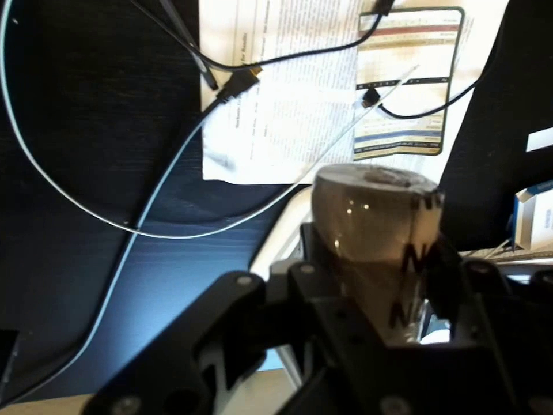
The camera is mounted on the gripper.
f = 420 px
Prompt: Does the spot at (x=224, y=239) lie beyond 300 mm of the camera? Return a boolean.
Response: True

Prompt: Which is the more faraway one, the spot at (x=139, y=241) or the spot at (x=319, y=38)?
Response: spot at (x=139, y=241)

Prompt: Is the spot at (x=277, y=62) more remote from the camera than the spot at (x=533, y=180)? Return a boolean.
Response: False

